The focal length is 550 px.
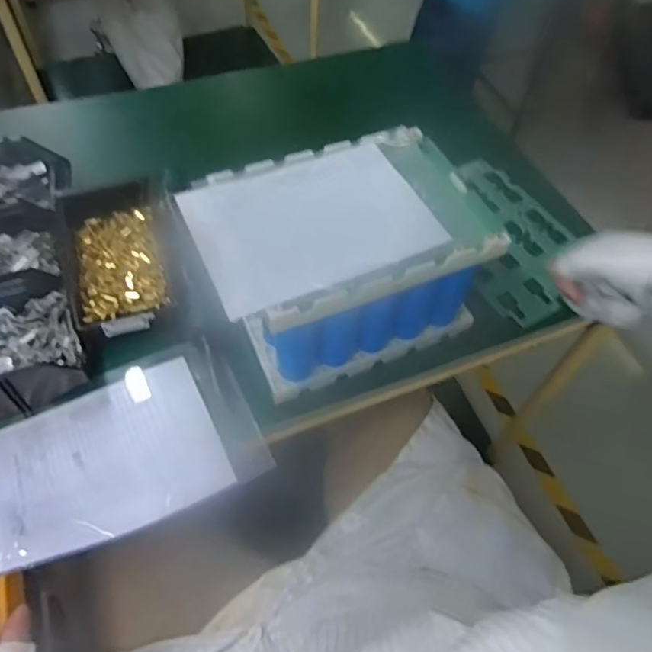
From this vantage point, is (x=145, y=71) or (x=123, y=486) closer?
(x=123, y=486)

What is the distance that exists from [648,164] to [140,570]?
2.214 meters

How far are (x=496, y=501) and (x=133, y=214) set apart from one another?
514mm

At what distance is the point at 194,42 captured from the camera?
184.5 centimetres

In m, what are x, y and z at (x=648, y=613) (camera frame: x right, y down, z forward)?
(0.135, 0.119, 0.240)

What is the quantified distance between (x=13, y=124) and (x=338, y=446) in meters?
0.643

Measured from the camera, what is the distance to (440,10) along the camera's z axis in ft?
5.031

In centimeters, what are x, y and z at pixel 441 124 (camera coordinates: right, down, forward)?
(22.5, -39.4, 103.3)

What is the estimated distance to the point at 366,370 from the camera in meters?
0.587

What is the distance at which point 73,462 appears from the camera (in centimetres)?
52.0

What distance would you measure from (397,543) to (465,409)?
73.5 centimetres

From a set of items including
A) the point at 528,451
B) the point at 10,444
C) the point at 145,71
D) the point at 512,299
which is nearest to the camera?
the point at 10,444

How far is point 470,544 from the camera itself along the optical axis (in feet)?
1.663

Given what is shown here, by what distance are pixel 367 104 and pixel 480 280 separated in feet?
1.812

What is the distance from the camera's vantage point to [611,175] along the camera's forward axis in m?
2.130

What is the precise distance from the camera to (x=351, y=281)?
450 mm

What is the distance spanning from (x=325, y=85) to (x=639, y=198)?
1.649m

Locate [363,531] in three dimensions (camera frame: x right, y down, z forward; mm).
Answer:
(33, 179, 500)

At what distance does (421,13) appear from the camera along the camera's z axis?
1.569 m

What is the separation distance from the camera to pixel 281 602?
42.9 centimetres

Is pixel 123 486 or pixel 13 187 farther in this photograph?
pixel 13 187

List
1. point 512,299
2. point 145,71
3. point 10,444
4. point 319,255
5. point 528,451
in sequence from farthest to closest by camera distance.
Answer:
point 145,71 → point 528,451 → point 512,299 → point 10,444 → point 319,255

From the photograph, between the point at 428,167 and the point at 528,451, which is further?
the point at 528,451
